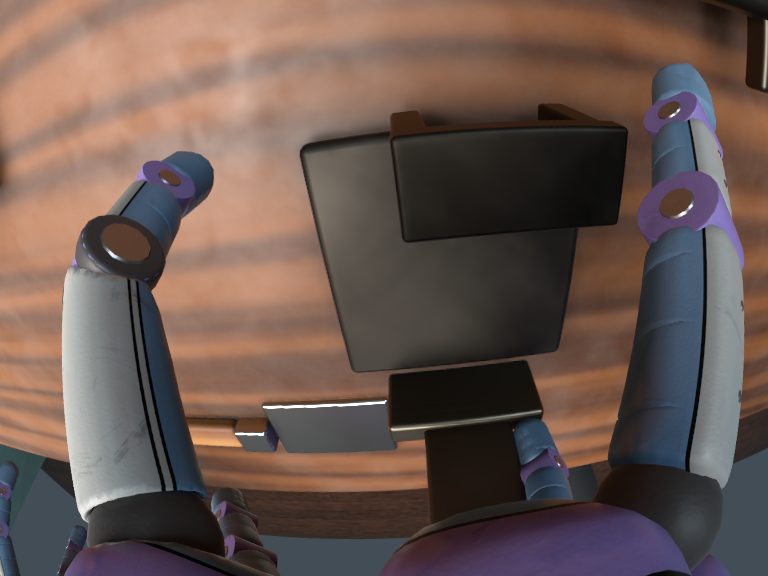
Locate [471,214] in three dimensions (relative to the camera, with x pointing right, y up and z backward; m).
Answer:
(0.028, 0.024, -0.125)

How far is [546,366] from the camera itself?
0.267 meters

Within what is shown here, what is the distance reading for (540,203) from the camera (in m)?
0.122

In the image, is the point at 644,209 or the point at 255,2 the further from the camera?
the point at 255,2

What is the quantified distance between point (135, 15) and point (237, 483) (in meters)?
0.430

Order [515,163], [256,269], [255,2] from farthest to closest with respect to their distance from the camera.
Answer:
[256,269] → [255,2] → [515,163]

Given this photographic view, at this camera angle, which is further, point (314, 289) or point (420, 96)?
point (314, 289)

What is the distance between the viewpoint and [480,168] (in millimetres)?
116

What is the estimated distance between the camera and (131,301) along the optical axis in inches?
2.59

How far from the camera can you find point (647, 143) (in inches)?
6.82

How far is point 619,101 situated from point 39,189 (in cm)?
35.2

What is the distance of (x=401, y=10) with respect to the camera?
14.5cm

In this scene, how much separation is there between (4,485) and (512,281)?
49.5 cm

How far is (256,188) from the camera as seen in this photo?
0.195 m

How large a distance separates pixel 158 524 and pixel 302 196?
17.5cm

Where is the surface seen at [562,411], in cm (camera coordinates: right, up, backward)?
(15.0, -10.4, -29.9)

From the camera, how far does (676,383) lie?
4.8cm

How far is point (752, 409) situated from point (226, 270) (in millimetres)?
591

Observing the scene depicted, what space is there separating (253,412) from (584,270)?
268mm

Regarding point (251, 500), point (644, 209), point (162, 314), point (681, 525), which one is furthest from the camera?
point (251, 500)

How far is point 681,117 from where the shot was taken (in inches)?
3.11

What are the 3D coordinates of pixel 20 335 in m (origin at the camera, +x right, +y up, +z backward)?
(-0.350, -0.046, -0.266)
